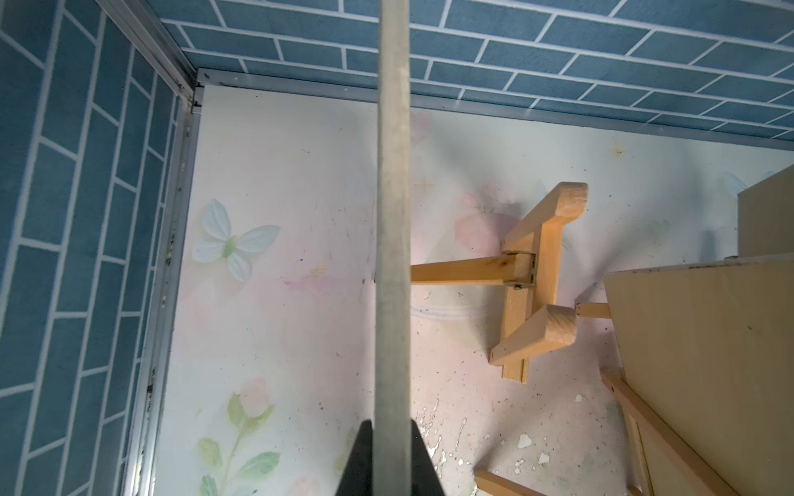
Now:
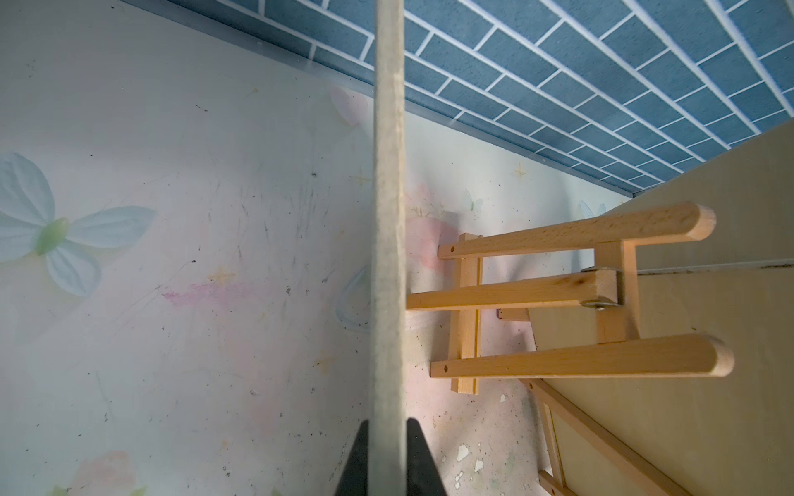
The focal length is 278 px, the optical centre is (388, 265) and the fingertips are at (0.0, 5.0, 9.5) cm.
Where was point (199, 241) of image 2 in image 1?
[305, 245]
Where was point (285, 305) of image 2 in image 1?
[361, 292]
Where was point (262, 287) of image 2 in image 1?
[345, 278]
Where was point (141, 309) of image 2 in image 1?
[272, 291]
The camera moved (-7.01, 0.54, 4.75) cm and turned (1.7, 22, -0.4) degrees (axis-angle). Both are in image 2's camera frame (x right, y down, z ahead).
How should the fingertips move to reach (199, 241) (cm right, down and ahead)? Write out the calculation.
In image 1: (305, 245)
Lens distortion: small
With the camera's turn undone = (305, 245) rotated by (-1.7, -22, 0.4) degrees = (166, 249)
Disparity in x = 166 − 199 = -33 px
Pixels from centre = 166 − 388 = -222 px
Depth = (focal length × move right − pixels from centre × move ahead) ÷ disparity = (278 × (-7.01) − (-222) × 4.75) ÷ (-33) = (-1948.78 − (-1054.5)) ÷ (-33) = -894.28 ÷ (-33) = 27.1 cm
Right of the camera ≈ -18.3 cm
Down from the camera ≈ -2.3 cm
Offset = (right, down, depth) − fingertips = (-18.3, -2.3, 27.1) − (0.0, 5.0, 9.5) = (-18.3, -7.3, 17.6) cm
Is that point where the fingertips would close? no
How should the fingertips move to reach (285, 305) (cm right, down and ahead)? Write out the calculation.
In image 1: (361, 292)
Lens distortion: small
With the camera's turn undone = (361, 292) rotated by (-1.7, -22, 0.4) degrees = (242, 304)
Disparity in x = 242 − 285 = -43 px
Pixels from centre = 242 − 388 = -146 px
Depth = (focal length × move right − pixels from centre × move ahead) ÷ disparity = (278 × (-7.01) − (-146) × 4.75) ÷ (-43) = (-1948.78 − (-693.5)) ÷ (-43) = -1255.28 ÷ (-43) = 29.2 cm
Right of the camera ≈ -10.8 cm
Down from the camera ≈ 3.9 cm
Offset = (right, down, depth) − fingertips = (-10.8, 3.9, 29.2) − (0.0, 5.0, 9.5) = (-10.8, -1.1, 19.7) cm
Is that point where the fingertips would close? no
